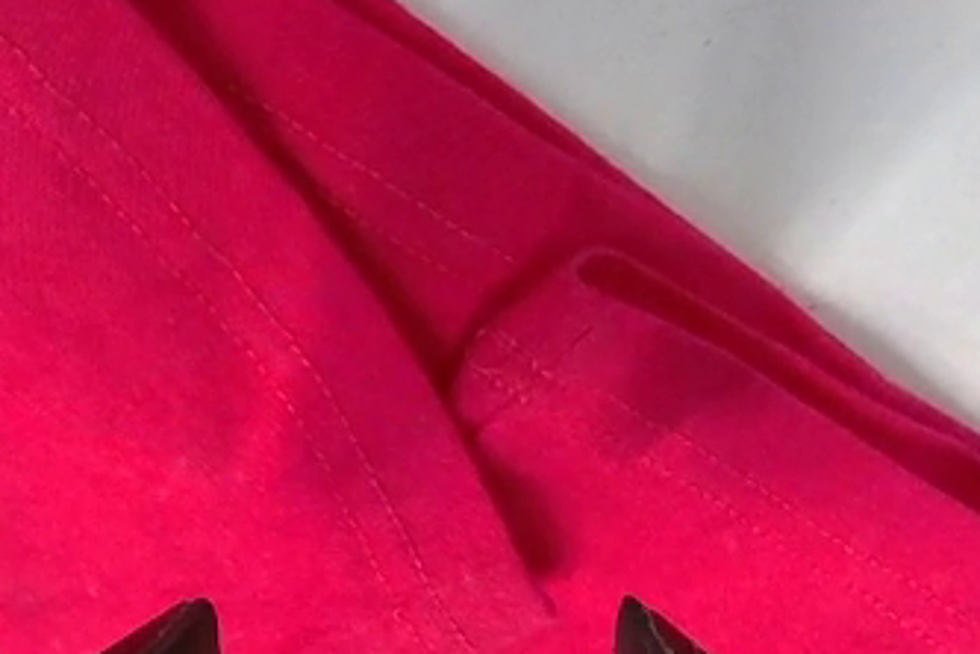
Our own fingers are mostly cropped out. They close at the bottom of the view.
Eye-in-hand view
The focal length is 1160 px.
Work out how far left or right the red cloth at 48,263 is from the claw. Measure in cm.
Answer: left by 4.7 cm
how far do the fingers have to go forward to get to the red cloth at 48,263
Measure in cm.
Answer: 3.6 cm
